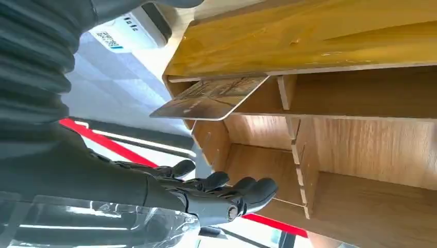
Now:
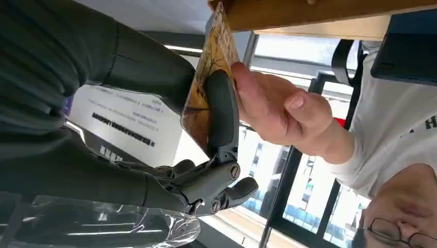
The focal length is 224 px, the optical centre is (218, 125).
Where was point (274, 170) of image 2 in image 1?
out of view
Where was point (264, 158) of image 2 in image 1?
out of view
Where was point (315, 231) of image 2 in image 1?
out of view
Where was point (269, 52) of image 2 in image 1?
hidden
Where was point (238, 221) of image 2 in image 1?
out of view
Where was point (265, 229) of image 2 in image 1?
out of view
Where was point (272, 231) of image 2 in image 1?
out of view
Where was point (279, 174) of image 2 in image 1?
out of view
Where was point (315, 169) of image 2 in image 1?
out of view
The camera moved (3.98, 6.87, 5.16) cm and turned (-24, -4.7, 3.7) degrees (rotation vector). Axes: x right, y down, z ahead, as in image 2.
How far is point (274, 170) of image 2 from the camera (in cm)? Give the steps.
Same point in image 1: out of view, so can't triangulate
Depth ≈ 324.3 cm
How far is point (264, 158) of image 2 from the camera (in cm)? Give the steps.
Same point in image 1: out of view, so can't triangulate
Depth ≈ 334.0 cm
